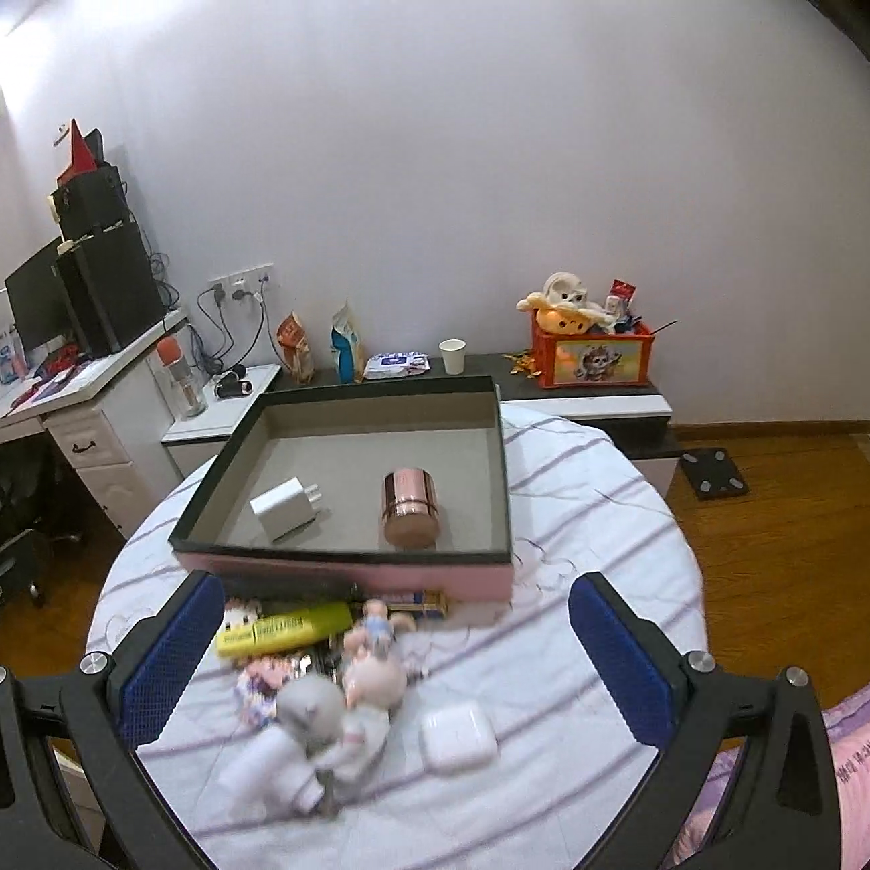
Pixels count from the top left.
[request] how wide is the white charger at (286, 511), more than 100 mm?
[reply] No.
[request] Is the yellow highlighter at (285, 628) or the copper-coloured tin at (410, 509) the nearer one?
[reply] The yellow highlighter.
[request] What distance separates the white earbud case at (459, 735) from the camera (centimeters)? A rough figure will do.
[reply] 20 cm.
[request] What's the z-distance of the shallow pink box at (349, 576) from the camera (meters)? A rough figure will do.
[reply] 0.29 m.
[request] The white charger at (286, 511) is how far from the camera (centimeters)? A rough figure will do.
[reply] 36 cm.
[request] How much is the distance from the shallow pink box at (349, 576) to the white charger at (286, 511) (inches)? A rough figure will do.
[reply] 4 in.
